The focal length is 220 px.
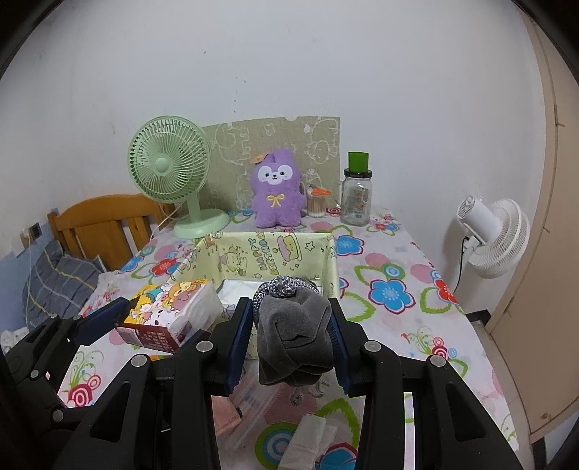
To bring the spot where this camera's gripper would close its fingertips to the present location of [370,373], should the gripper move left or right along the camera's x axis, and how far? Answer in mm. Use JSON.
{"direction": "right", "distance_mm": 28}

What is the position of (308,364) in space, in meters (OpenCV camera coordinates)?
(0.009, 0.048, 0.082)

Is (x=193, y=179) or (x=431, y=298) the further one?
(x=193, y=179)

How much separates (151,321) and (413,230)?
2.645 feet

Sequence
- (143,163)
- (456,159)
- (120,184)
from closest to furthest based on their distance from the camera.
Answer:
(143,163)
(456,159)
(120,184)

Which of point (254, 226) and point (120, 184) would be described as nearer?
point (254, 226)

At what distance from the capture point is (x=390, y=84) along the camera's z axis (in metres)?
0.47

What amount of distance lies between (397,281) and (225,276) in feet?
0.99

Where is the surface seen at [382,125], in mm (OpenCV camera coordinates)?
(280, -361, 547)

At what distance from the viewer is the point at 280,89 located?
1.691 feet

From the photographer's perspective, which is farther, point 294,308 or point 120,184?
point 120,184

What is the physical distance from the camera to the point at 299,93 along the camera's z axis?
1.704ft

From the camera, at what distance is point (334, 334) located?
0.280 feet

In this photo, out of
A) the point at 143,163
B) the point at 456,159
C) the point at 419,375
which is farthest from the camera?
the point at 456,159

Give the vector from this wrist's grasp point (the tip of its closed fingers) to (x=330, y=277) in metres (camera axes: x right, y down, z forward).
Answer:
(0.045, -0.004, 0.107)

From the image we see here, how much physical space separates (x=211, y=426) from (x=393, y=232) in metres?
0.56

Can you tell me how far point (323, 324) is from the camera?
0.09m

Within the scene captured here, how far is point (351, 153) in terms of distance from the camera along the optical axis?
0.49m

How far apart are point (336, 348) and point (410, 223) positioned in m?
0.75

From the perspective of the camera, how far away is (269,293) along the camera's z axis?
0.11 m

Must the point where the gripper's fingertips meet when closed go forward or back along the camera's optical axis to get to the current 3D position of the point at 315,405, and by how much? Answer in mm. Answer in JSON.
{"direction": "forward", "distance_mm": 64}

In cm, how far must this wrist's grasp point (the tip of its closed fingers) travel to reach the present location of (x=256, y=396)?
14.9

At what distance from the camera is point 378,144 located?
57.9 cm

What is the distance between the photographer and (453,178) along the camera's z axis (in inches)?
23.37

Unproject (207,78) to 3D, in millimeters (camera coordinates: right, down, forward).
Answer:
(-240, -506, 492)

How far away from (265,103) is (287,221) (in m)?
0.35

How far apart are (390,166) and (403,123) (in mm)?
148
